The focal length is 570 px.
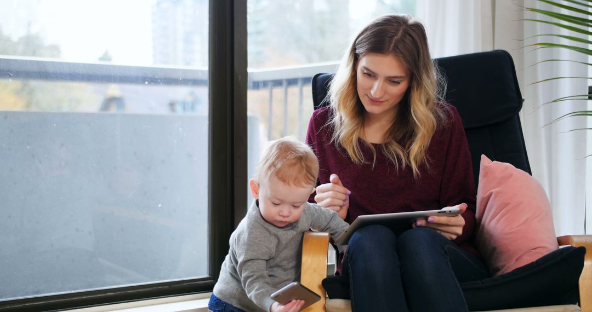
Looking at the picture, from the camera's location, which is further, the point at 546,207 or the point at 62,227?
the point at 62,227

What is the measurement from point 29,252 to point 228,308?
2.81ft

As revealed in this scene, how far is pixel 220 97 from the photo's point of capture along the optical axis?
219 centimetres

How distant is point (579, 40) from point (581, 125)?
79 cm

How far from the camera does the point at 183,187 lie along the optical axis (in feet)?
7.23

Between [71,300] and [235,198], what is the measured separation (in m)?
0.68

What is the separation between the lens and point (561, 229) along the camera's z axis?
241cm

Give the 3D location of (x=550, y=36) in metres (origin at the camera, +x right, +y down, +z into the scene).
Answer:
(1.07, -0.50, 2.40)

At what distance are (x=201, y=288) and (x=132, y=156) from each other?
57 centimetres

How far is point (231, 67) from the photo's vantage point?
2178mm

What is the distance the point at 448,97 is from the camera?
192cm

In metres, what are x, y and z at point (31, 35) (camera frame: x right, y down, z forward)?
(-0.86, -0.39, 1.85)

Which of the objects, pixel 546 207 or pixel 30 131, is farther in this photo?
pixel 30 131

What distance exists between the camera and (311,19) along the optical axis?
2508 mm

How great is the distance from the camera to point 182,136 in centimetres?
218

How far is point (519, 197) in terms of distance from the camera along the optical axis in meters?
1.49

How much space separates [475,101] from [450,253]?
29.1 inches

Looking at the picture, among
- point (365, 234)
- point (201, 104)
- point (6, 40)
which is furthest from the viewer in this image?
point (201, 104)

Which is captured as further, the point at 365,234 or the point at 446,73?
the point at 446,73

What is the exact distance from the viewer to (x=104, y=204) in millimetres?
2018

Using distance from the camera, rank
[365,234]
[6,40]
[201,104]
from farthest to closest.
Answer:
[201,104] → [6,40] → [365,234]

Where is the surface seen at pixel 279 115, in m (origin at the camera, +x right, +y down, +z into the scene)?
(-0.07, -0.18, 2.51)

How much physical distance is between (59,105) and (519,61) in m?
1.89
